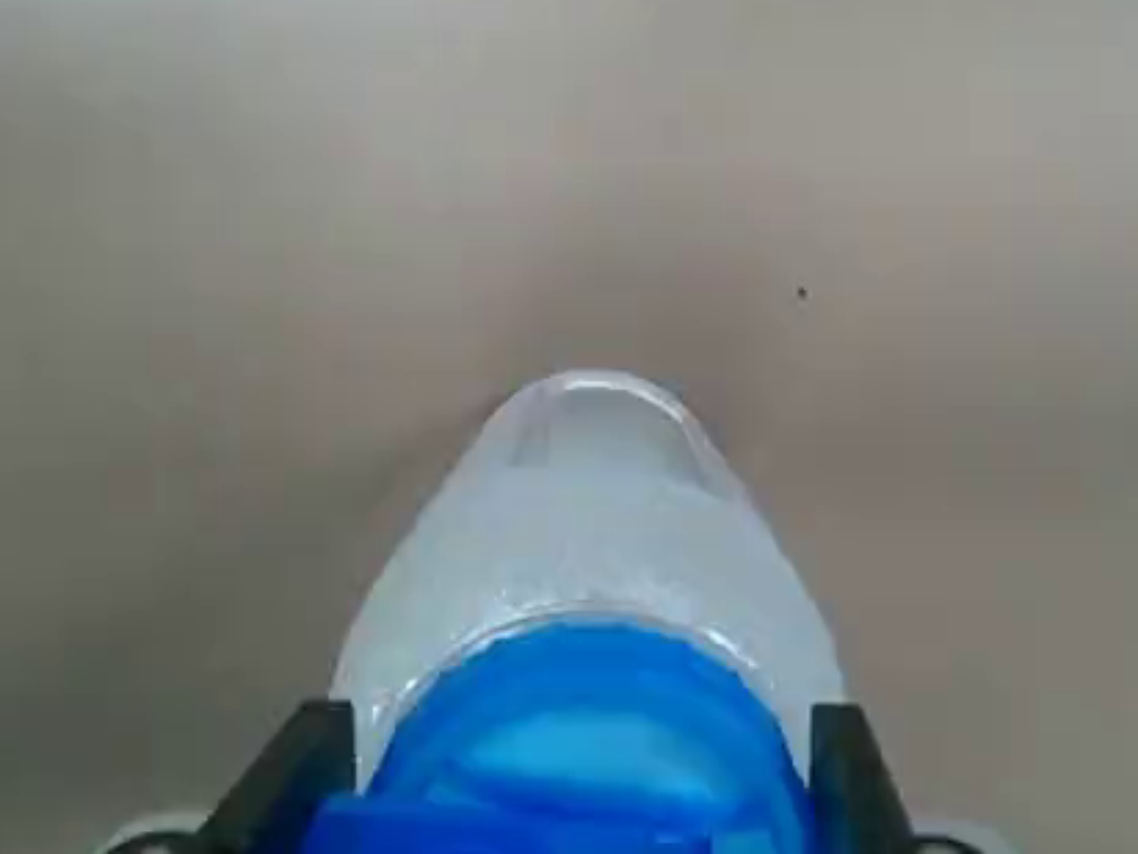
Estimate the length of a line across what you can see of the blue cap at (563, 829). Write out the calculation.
Real span: about 5.9 cm
Edges: (314, 826), (809, 833)
Span in the image = sqrt((809 - 314)^2 + (833 - 826)^2) = 495 px
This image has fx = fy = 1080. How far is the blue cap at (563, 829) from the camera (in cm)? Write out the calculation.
Distance from the camera = focal length * real span / span in the image = 1080 * 5.9 / 495 = 12.9 cm
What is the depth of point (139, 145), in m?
0.366
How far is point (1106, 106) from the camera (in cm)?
38.7
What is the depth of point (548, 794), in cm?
12.8
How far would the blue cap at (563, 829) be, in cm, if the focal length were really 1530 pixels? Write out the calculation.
Distance from the camera = focal length * real span / span in the image = 1530 * 5.9 / 495 = 18.2 cm
